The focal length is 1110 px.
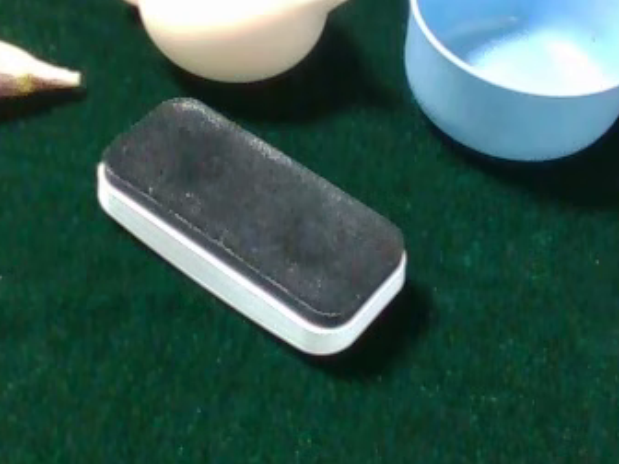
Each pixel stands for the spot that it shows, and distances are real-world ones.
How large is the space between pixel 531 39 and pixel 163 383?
0.264 metres

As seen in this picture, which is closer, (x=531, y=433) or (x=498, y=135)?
(x=531, y=433)

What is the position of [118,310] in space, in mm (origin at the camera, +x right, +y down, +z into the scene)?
(-74, 30, 440)

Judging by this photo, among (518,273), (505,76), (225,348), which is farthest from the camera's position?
(505,76)

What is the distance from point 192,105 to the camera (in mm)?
471

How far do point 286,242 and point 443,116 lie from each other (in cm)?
11.0

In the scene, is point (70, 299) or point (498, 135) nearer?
point (70, 299)

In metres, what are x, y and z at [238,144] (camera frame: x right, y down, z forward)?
(-0.029, -0.036, 0.459)

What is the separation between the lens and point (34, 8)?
0.548m

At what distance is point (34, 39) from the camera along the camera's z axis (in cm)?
53.3

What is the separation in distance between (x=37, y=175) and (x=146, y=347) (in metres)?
0.100

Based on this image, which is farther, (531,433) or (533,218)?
(533,218)

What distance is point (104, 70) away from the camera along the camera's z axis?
20.64 inches

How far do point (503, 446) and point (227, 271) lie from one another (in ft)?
0.403

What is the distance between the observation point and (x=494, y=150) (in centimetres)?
49.3

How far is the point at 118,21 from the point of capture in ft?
1.794

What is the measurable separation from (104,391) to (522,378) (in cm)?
16.0

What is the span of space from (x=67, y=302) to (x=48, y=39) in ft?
0.508

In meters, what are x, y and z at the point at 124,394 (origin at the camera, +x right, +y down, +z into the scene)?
(-0.068, 0.060, 0.418)

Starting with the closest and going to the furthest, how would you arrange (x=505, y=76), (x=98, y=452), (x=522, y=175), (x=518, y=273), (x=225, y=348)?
(x=98, y=452)
(x=225, y=348)
(x=518, y=273)
(x=522, y=175)
(x=505, y=76)

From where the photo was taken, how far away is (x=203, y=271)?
439mm

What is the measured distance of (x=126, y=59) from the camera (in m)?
0.530

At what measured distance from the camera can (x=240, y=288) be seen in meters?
0.427
